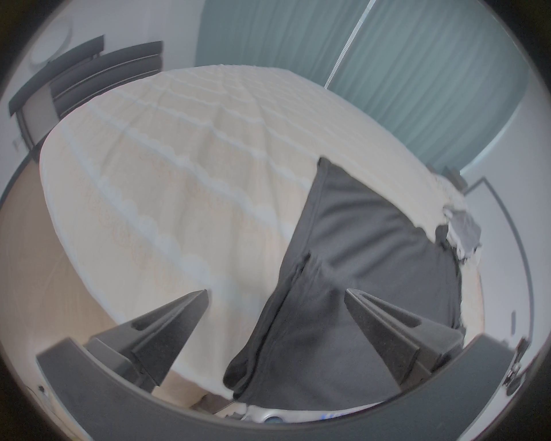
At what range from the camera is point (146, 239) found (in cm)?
10.0

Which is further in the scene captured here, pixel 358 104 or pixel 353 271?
pixel 358 104

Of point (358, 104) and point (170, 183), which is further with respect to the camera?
point (358, 104)

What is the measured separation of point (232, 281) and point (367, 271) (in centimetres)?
14.7

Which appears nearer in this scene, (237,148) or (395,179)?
(237,148)

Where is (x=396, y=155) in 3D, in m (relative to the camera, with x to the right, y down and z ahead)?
(0.538, -0.290, 0.513)

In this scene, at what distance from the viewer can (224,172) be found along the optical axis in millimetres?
158

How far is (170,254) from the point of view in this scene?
10.2cm

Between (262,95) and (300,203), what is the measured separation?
353 mm

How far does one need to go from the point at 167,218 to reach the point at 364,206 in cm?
24.6

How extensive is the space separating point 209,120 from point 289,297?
264mm

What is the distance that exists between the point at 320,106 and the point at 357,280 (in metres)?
0.560

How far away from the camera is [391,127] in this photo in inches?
41.73

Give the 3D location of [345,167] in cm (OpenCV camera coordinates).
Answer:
(13.2, -10.0, 25.6)

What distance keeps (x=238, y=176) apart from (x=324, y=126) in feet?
0.998

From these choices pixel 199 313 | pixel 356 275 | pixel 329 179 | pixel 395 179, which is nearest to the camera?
pixel 199 313

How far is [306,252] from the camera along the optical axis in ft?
0.461

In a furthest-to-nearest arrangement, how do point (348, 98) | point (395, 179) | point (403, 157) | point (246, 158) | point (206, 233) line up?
point (348, 98) > point (403, 157) > point (395, 179) > point (246, 158) > point (206, 233)

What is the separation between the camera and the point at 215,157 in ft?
0.536

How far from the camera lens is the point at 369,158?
13.23 inches

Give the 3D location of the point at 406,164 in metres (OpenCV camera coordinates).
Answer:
(0.621, -0.267, 0.530)

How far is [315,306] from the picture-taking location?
0.386 feet

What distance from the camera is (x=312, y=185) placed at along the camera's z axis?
0.630ft
